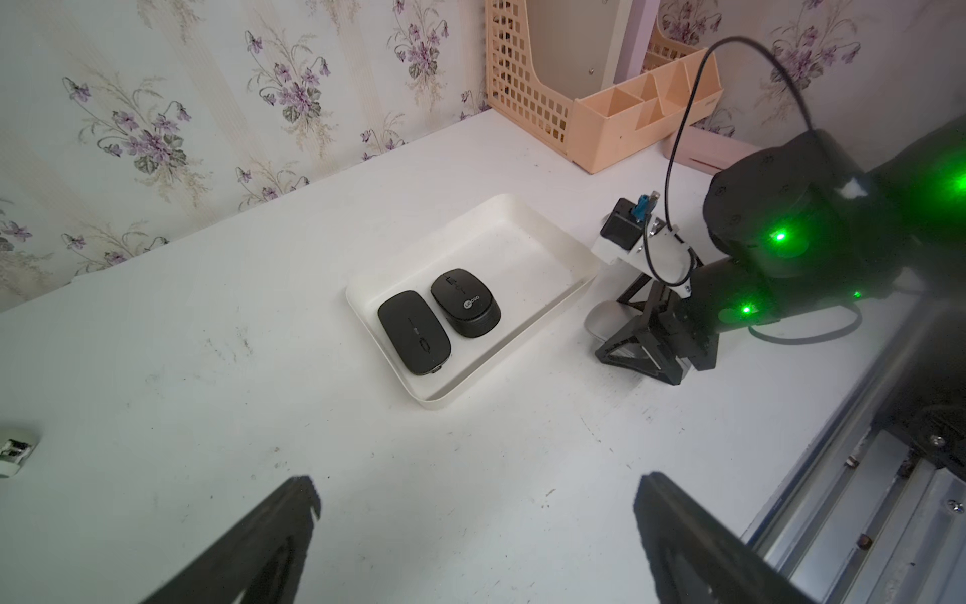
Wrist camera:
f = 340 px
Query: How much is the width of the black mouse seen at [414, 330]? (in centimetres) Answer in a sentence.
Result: The black mouse seen at [414, 330] is roughly 5.6 centimetres across.
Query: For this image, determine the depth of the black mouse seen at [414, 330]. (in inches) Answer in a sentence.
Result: Looking through the camera, the black mouse seen at [414, 330] is about 15.1 inches away.
